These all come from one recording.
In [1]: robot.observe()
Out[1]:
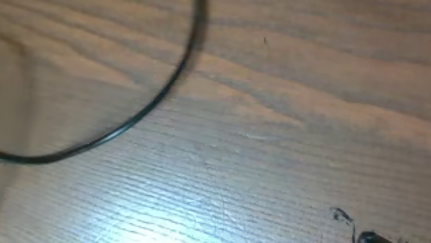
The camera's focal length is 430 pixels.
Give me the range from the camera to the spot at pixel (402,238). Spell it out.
Eleven inches

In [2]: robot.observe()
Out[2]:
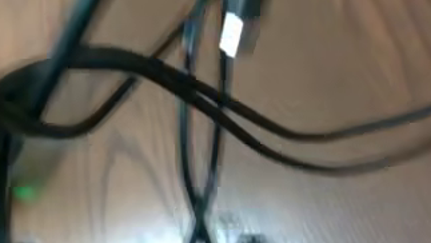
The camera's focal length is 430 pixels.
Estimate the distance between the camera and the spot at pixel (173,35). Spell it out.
Sixteen inches

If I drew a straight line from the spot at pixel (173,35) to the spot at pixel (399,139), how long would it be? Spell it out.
Eight inches

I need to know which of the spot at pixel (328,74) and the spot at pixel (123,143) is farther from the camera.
The spot at pixel (123,143)

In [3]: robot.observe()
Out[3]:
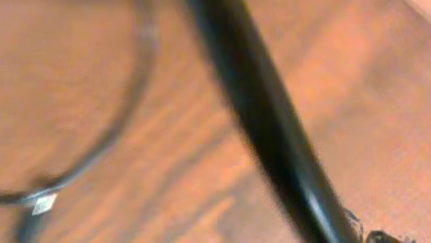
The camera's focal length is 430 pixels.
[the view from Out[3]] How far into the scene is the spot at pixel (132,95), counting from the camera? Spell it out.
Eleven inches

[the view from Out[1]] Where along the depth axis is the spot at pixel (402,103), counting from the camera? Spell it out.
Ten inches

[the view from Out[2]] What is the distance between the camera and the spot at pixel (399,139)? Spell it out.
Twelve inches

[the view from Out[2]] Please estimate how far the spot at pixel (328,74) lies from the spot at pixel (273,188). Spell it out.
Four inches

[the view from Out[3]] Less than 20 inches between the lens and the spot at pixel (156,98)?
Yep

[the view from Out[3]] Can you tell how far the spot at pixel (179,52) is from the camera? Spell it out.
Eleven inches

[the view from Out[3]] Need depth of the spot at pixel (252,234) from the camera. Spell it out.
Eleven inches

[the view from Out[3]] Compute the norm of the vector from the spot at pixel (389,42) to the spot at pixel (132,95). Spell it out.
Six inches

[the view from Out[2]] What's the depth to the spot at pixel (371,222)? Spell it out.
Eleven inches

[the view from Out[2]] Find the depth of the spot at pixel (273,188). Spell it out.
Thirteen inches

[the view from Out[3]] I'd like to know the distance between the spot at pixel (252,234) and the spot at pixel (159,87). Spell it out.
Four inches

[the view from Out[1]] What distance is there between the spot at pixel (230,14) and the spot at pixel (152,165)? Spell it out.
Four inches

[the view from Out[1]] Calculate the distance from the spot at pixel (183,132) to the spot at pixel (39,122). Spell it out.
Four inches

